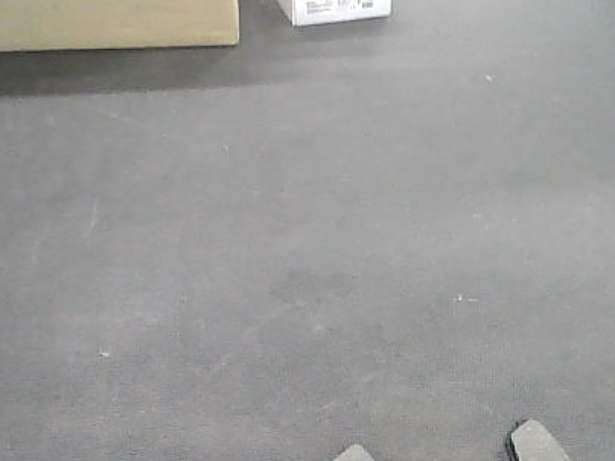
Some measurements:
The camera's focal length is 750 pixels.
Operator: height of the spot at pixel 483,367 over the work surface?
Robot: 0 millimetres
